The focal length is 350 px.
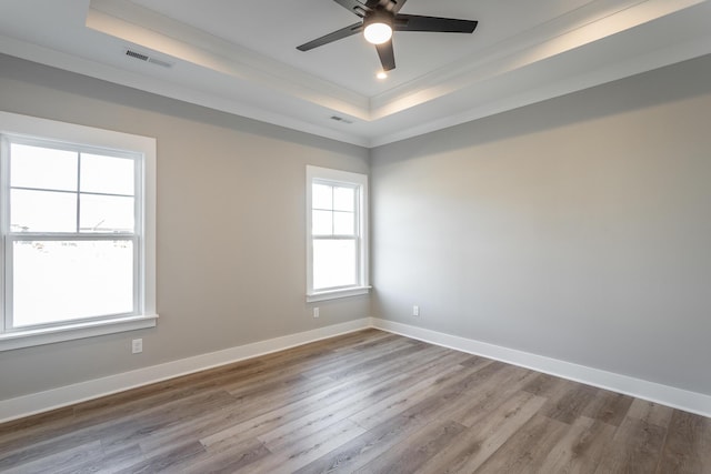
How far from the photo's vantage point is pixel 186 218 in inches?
131

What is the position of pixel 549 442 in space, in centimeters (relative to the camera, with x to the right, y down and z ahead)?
(124, 131, 223)

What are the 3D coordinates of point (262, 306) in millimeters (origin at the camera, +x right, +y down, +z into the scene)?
(-1035, 781, 3898)

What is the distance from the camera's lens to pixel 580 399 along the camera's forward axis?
2803 mm

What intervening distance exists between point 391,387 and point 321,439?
0.94 m

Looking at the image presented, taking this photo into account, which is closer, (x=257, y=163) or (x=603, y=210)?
(x=603, y=210)

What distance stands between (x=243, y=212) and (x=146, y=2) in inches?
75.3

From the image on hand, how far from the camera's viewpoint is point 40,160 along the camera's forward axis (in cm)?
270

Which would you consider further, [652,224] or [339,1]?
[652,224]

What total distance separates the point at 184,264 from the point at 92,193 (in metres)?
0.94

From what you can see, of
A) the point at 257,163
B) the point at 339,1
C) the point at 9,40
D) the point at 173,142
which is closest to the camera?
the point at 339,1

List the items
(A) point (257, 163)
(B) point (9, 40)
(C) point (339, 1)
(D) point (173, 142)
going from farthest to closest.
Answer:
(A) point (257, 163) → (D) point (173, 142) → (B) point (9, 40) → (C) point (339, 1)

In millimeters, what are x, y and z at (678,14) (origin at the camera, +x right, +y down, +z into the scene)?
(2084, -1435, 2256)

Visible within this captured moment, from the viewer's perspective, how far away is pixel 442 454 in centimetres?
211

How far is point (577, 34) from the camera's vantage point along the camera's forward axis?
8.55ft

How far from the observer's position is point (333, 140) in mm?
4617

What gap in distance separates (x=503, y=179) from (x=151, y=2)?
11.2ft

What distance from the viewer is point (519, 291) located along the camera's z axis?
11.7ft

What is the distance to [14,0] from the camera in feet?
6.93

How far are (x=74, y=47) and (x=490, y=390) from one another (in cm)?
426

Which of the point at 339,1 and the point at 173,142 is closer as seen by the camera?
the point at 339,1

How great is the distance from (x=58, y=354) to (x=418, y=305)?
3.57m

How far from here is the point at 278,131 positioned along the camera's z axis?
4039 millimetres
